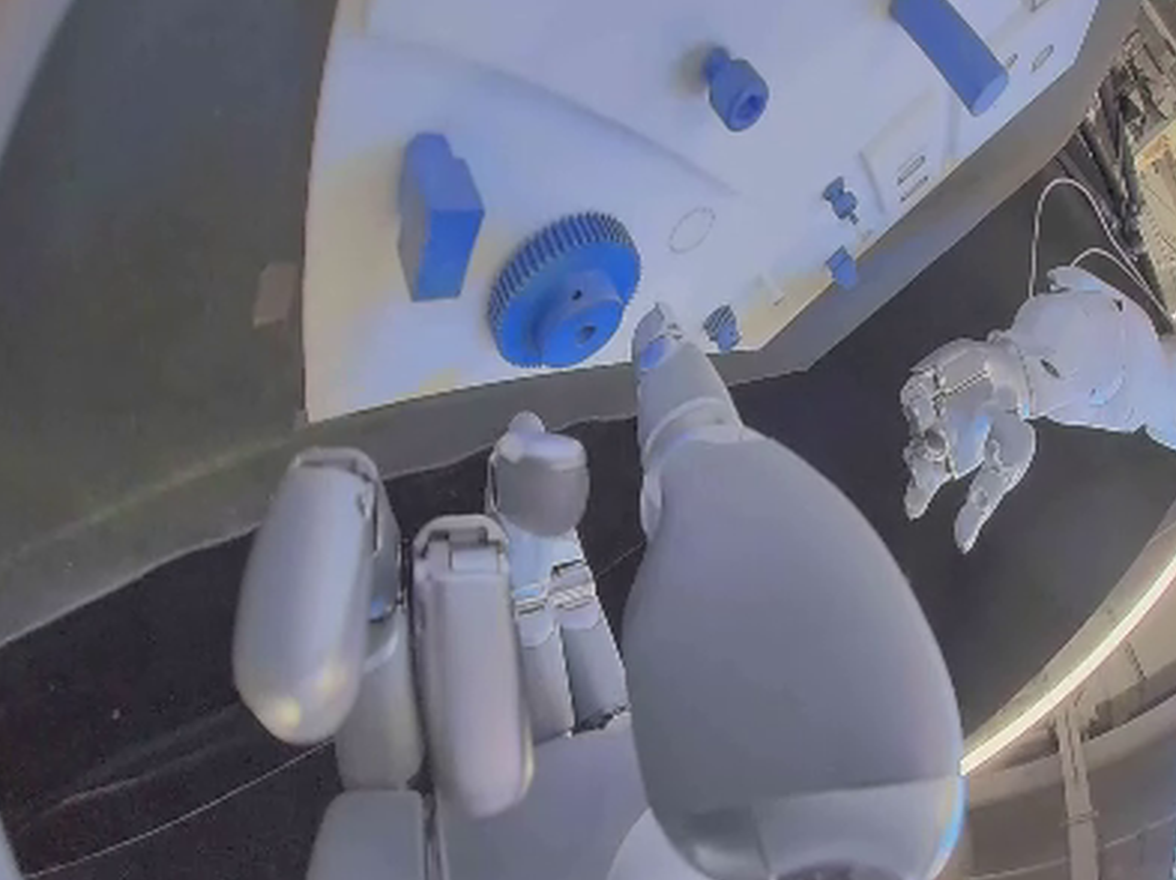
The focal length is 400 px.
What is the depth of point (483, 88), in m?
0.067
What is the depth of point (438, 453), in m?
0.212
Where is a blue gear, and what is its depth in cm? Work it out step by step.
Position in the image: (567, 291)
Edge pixels: (502, 356), (627, 231)
Size in pixels = √((627 - 502)² + (356 - 231)²) = 177 px
True size ≈ 5.6 cm
Distance = focal length · true size / size in pixels = 400 · 5.6 / 177 = 12.7 cm
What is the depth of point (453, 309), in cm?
12.5
